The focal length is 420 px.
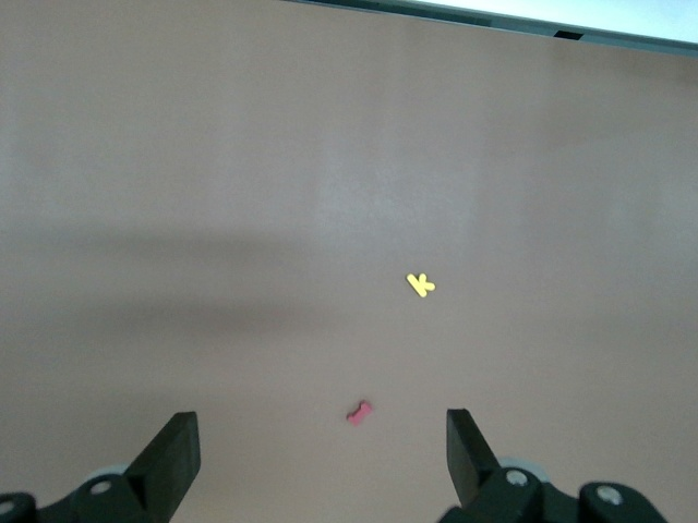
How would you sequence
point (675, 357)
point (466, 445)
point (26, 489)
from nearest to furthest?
1. point (466, 445)
2. point (26, 489)
3. point (675, 357)

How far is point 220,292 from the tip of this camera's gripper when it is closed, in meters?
0.371

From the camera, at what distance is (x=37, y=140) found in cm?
46.2

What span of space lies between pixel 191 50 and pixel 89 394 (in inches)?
16.51

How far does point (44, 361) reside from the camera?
0.488m

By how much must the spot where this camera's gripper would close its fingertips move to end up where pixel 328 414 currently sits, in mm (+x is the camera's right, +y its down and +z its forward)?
(-18, 134, 374)

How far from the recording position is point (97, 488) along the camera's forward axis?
0.101 meters

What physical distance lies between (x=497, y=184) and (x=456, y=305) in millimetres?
163

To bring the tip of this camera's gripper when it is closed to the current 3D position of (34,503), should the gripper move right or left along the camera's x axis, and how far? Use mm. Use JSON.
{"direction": "left", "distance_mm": 67}

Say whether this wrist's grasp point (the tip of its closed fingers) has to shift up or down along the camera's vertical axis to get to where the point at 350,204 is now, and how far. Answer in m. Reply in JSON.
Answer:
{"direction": "up", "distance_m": 0.131}

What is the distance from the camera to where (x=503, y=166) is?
1.745 feet

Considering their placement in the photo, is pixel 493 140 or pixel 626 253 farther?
pixel 626 253

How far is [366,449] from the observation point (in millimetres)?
549

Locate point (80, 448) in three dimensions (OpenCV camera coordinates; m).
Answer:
(-0.327, 0.223, 0.503)

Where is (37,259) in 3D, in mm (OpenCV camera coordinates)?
(-357, -4, 475)

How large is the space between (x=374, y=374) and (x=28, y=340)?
1.345 ft

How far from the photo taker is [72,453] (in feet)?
1.650

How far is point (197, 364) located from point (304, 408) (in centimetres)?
14.3

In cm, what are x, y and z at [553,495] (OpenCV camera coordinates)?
(5.0, 5.8, 10.4)

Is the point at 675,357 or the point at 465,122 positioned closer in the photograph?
the point at 465,122

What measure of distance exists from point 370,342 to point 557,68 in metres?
0.420

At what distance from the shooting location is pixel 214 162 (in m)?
0.488

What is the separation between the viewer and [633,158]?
55.3 centimetres

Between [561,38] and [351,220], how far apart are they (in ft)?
1.144

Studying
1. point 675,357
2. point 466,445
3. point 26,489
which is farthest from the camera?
point 675,357

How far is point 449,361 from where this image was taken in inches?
21.66

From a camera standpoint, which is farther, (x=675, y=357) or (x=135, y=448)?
(x=675, y=357)
